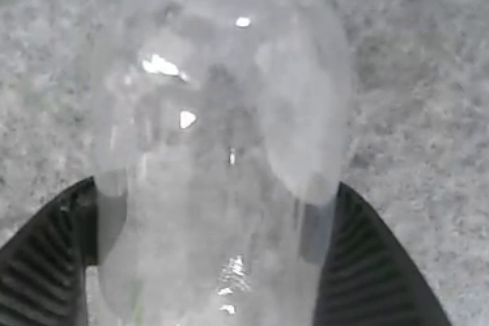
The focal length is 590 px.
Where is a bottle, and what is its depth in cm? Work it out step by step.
Position in the image: (225, 87)
Edges: (94, 135), (349, 135)
Apparent span = 349 − 94 = 255 px
Physical span ≈ 5.9 cm
Distance = focal length × physical span / apparent span = 590 × 5.9 / 255 = 13.7 cm
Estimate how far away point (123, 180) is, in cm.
13.2
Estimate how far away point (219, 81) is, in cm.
12.5
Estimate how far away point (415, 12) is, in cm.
13.2
